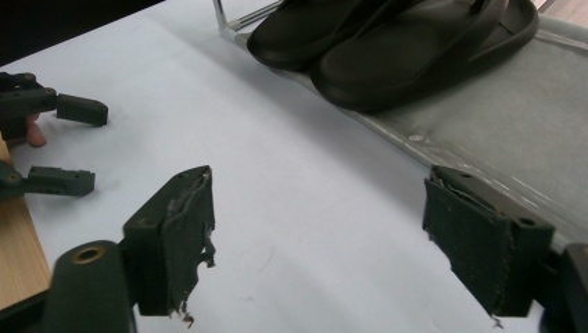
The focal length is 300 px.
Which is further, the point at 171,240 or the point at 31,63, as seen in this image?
the point at 31,63

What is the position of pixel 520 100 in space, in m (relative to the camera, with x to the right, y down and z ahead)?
(0.202, -0.058, 0.266)

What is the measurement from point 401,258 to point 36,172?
0.262m

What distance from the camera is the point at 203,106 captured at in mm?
300

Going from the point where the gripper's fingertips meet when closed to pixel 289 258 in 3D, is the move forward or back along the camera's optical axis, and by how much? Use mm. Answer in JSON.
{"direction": "forward", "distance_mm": 89}

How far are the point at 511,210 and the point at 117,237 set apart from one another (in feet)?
0.786

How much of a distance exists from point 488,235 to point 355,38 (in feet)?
0.850

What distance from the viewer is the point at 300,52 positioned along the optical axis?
28.5cm

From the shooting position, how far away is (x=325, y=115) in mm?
278

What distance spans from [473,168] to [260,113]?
18.6cm

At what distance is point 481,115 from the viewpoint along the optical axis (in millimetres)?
259

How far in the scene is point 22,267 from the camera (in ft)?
0.768

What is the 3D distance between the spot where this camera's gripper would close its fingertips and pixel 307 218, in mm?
110

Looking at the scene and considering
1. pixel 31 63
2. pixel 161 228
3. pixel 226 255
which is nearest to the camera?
pixel 161 228

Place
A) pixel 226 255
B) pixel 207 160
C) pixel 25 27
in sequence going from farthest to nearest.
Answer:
pixel 25 27 > pixel 207 160 > pixel 226 255

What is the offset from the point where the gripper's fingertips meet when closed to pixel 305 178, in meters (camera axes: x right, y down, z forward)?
(0.001, 0.003, 0.126)

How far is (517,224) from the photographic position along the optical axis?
0.215 ft

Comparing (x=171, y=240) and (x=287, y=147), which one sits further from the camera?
(x=287, y=147)

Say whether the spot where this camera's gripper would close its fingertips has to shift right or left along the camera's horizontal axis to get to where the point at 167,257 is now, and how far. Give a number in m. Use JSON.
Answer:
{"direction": "left", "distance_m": 0.037}

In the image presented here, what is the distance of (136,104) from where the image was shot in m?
0.312

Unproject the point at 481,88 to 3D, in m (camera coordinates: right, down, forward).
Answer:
(0.176, -0.073, 0.280)

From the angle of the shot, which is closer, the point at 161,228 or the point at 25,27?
the point at 161,228

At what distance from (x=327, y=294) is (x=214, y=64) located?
0.897 feet

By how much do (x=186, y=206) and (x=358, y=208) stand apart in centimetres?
16.2

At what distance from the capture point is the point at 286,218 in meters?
0.219

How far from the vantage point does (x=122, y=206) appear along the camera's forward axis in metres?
0.237

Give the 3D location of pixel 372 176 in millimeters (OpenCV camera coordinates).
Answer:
(61, 8, 234)
